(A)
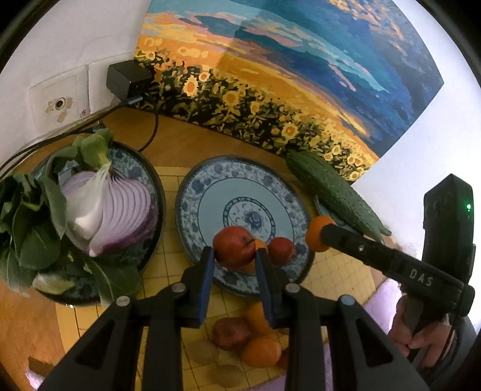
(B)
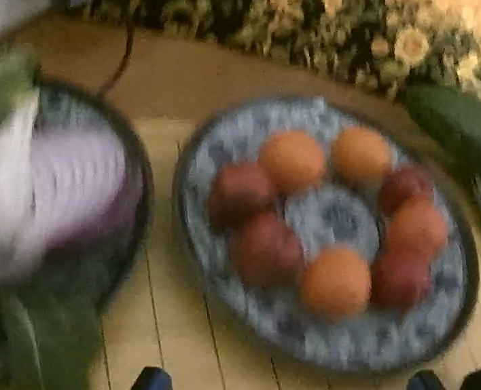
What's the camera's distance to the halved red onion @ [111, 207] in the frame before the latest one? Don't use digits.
Eleven centimetres

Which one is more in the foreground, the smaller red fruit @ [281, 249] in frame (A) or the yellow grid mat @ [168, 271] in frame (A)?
The yellow grid mat

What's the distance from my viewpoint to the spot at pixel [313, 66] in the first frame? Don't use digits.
Nineteen centimetres

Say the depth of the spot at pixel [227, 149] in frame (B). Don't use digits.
Twenty-three centimetres

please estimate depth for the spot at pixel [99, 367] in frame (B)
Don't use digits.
Fifteen centimetres

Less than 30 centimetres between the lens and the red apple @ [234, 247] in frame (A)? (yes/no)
Yes

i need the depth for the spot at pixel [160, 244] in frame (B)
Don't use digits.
Twenty centimetres

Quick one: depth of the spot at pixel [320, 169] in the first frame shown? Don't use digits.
Twenty-six centimetres

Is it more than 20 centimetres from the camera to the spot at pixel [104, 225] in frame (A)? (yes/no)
No

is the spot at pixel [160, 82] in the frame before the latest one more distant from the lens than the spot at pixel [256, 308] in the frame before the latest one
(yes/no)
Yes

